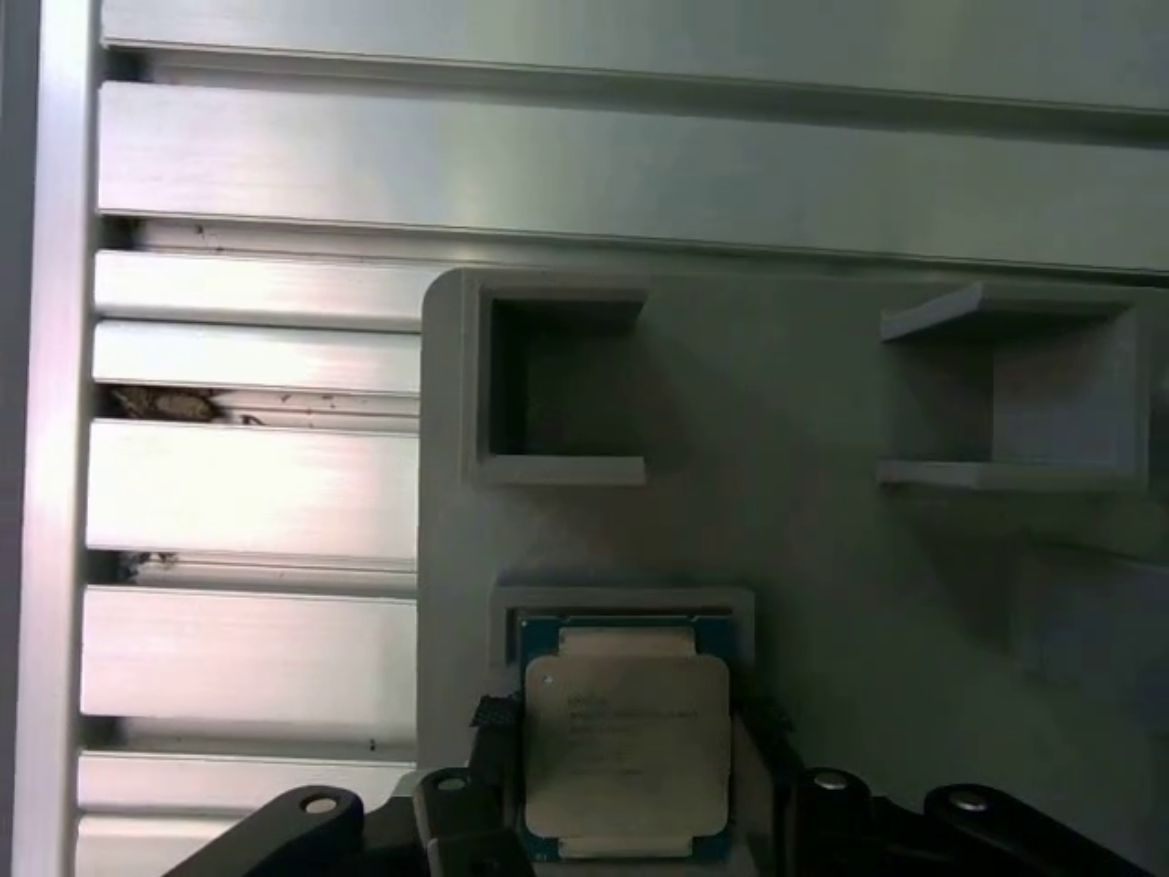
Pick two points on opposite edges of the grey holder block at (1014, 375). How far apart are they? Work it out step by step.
Actual size ~ 3.8 cm
Edge pixels: (1012, 491), (1017, 286)
Size in the image = sqrt((1017 - 1012)**2 + (491 - 286)**2) = 205 px
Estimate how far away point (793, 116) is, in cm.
17.4
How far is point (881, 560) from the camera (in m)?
0.169
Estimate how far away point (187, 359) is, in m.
0.170
